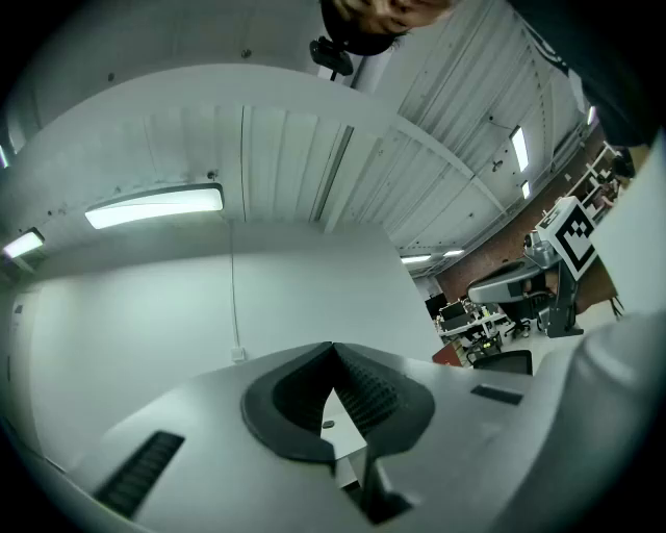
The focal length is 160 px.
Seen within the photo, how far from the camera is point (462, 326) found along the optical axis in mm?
3038

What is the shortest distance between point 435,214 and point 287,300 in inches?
119.28

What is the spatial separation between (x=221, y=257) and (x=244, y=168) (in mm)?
803

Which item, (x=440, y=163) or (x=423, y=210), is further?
(x=423, y=210)

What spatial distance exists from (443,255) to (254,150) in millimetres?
5555

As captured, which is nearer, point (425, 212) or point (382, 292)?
point (382, 292)

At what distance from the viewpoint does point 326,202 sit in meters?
1.71

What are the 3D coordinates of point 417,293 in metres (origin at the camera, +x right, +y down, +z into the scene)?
(1.101, 0.358, 1.911)

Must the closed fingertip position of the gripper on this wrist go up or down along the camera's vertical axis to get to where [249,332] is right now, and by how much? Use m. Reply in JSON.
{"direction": "down", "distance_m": 0.446}

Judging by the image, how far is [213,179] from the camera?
3.298ft

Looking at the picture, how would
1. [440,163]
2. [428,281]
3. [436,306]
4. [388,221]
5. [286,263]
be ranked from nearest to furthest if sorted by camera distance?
1. [286,263]
2. [440,163]
3. [388,221]
4. [436,306]
5. [428,281]

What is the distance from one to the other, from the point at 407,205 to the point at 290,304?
219.2cm

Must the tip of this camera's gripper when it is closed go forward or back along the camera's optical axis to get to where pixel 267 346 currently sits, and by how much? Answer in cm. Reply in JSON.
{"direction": "forward", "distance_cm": 93.1}

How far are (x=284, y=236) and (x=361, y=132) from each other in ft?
4.05

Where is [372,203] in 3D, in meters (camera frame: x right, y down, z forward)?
(0.508, -0.836, 1.993)

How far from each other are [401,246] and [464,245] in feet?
12.76

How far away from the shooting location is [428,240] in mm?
3607

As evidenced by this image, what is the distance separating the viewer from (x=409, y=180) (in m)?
1.79

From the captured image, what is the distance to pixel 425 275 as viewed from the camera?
21.037ft

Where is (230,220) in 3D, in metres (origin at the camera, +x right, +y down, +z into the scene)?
(-1.096, -0.485, 1.458)

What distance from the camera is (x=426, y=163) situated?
5.249ft

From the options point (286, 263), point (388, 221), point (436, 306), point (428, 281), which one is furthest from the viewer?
point (428, 281)

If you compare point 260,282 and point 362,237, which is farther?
point 362,237

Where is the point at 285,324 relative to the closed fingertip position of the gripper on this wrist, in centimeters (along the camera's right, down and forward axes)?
(-39.2, 41.1, 106.7)

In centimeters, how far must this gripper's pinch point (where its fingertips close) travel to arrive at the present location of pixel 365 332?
142.1

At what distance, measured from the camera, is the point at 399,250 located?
3.54 meters

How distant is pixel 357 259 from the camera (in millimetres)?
1824
